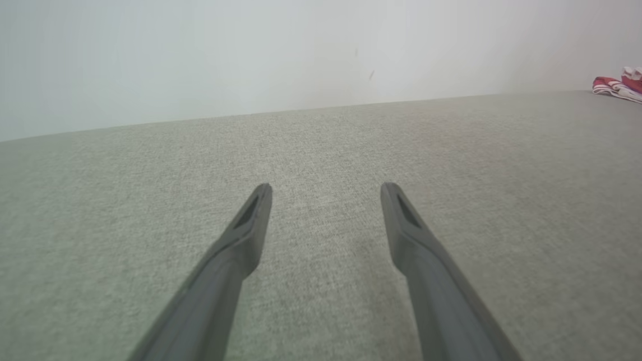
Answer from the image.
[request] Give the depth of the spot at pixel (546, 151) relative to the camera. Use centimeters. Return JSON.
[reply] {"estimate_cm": 19.4}
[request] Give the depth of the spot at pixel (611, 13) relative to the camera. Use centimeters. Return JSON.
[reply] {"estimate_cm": 56.6}
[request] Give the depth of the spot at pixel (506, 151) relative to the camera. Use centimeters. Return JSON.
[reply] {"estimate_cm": 19.1}
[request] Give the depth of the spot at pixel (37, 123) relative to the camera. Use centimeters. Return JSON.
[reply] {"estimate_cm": 37.3}
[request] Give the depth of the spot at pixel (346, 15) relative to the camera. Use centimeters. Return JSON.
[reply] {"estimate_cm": 42.2}
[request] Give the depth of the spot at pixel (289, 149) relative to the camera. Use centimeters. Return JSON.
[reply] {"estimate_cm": 19.8}
